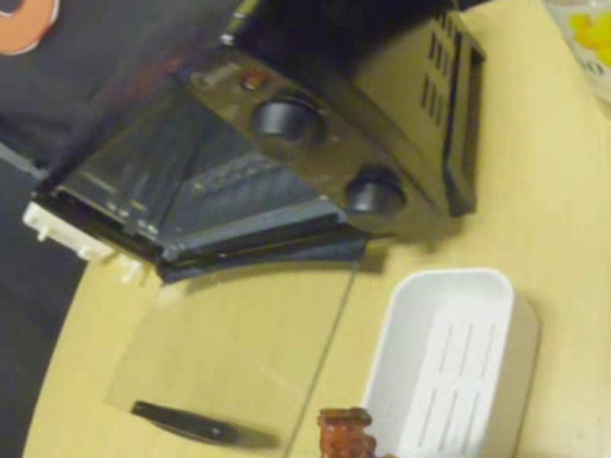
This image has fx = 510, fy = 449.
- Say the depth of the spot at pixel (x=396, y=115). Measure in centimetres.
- 26.3 cm
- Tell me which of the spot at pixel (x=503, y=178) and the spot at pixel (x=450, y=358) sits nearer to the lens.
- the spot at pixel (x=450, y=358)
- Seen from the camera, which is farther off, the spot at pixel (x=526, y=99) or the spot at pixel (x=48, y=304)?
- the spot at pixel (x=48, y=304)
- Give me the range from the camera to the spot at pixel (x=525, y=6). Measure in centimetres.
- 43.8 cm
